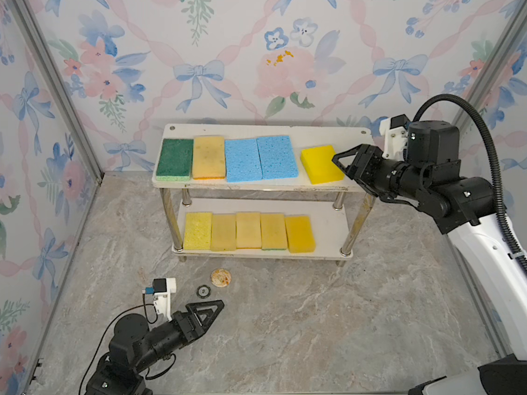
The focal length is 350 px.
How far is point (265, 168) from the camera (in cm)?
73.9
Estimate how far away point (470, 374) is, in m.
0.547
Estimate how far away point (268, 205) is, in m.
1.061
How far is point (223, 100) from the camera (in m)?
1.053
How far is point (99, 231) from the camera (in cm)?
108.5
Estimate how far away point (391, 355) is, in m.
0.850
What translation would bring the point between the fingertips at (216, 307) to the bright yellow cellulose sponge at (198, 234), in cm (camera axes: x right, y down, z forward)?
-6.8, -14.1, 22.4
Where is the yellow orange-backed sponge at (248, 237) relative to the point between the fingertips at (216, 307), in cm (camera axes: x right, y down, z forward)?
7.2, -13.5, 21.1
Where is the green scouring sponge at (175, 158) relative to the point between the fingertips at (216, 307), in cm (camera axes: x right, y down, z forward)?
-8.7, -32.2, -0.3
